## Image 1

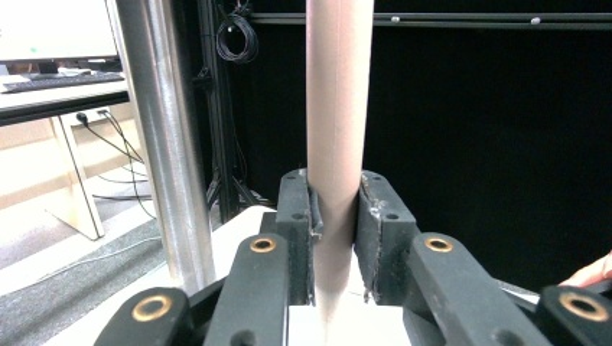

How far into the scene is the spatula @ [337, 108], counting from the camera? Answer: 3.2 inches
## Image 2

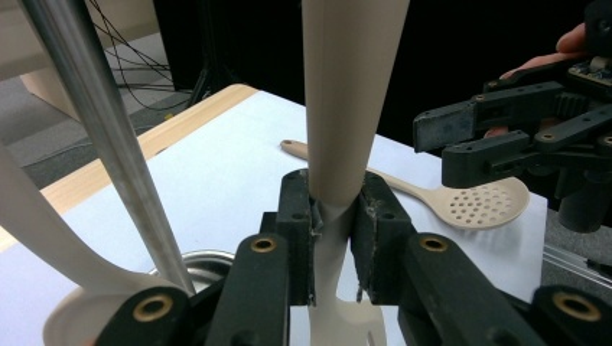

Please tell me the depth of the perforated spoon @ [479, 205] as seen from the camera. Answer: 15.0 inches
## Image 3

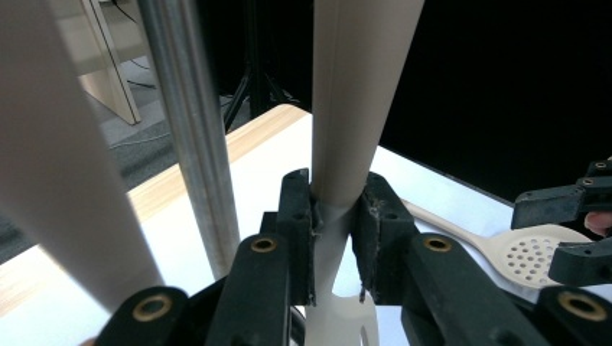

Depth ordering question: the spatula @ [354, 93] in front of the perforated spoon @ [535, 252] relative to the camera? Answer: Yes
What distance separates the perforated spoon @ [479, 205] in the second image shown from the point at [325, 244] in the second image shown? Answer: 14.0 inches
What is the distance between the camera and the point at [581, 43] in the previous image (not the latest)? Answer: 7.8 inches
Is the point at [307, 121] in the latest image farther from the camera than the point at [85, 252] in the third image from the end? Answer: No
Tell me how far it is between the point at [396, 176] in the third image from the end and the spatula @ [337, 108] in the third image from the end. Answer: 45.6 inches
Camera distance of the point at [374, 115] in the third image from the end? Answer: 45.2 inches
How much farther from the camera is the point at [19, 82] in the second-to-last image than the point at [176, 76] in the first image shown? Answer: 68.6 inches
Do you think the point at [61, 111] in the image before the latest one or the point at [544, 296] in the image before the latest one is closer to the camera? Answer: The point at [544, 296] in the image before the latest one
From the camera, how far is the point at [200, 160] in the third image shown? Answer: 4.3 inches
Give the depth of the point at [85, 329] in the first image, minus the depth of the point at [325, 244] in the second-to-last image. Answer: 12.9 inches
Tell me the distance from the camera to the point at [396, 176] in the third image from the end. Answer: 46.9 inches
